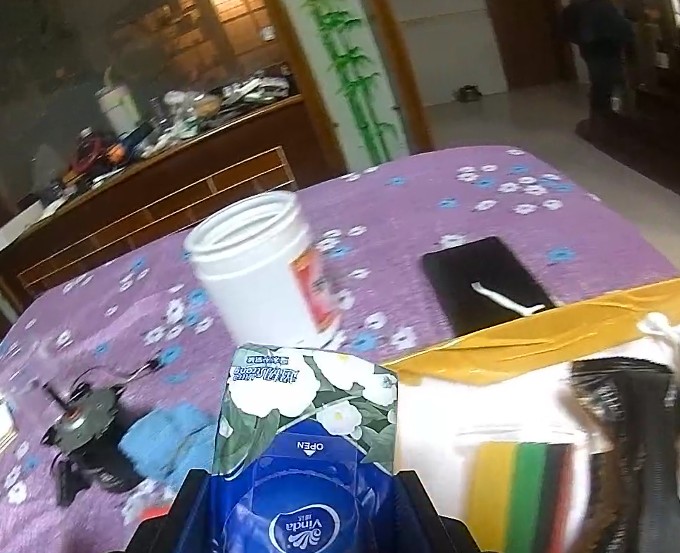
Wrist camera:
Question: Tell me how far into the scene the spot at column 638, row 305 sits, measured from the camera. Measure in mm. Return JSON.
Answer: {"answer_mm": 207}

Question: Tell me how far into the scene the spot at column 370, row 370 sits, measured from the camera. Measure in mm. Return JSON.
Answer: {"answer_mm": 130}

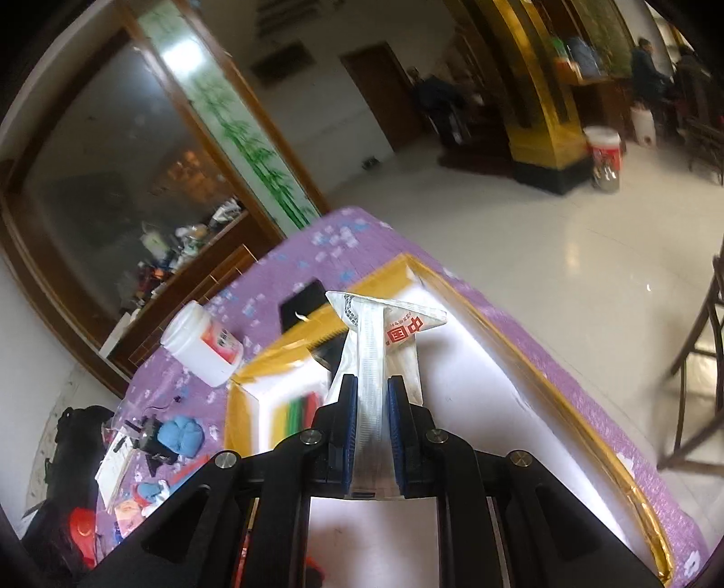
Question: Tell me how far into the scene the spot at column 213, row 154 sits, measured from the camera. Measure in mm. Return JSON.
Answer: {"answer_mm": 879}

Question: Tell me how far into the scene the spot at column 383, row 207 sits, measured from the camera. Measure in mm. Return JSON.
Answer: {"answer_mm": 2614}

